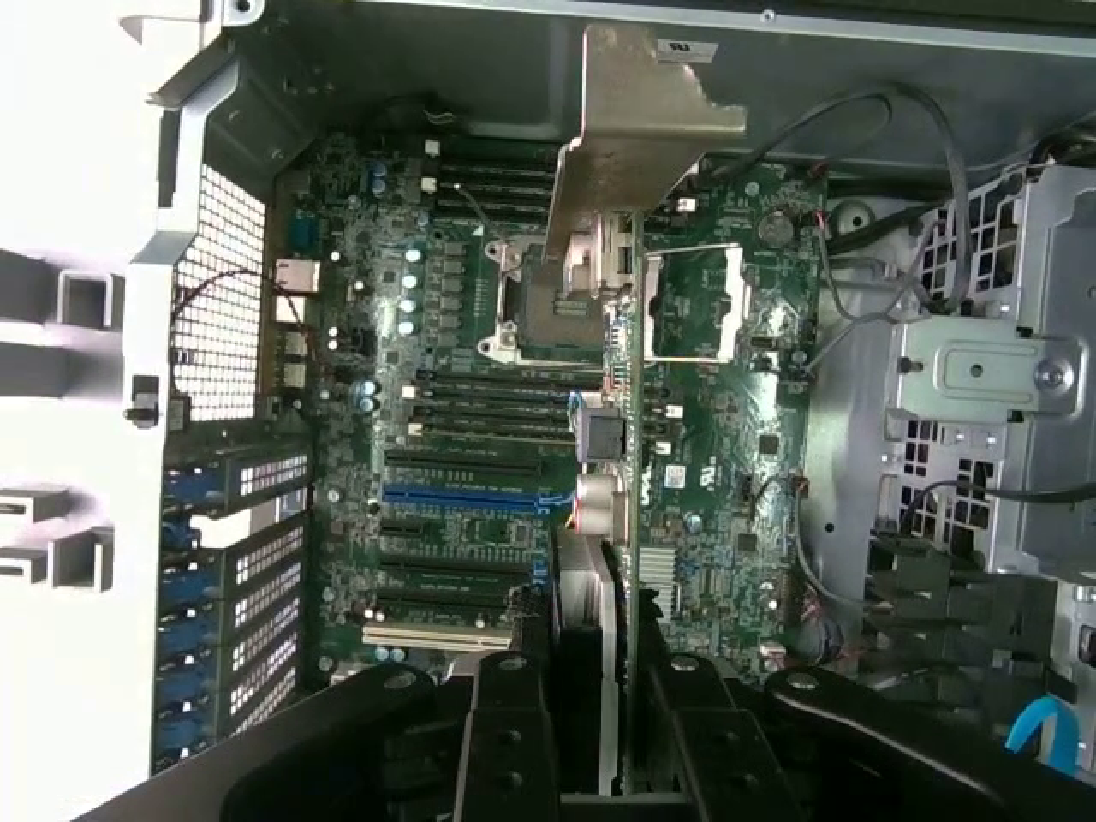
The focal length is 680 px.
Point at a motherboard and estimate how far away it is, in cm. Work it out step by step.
Pixel: (451, 350)
Edges: (299, 404), (805, 415)
Size in the image = √((805 - 299)² + (415 - 404)²) = 506 px
True size ≈ 29.5 cm
Depth = focal length × true size / size in the image = 680 × 29.5 / 506 = 39.6 cm
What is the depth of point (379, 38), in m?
0.276
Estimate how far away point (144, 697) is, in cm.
24.8
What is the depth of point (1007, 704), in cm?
31.3
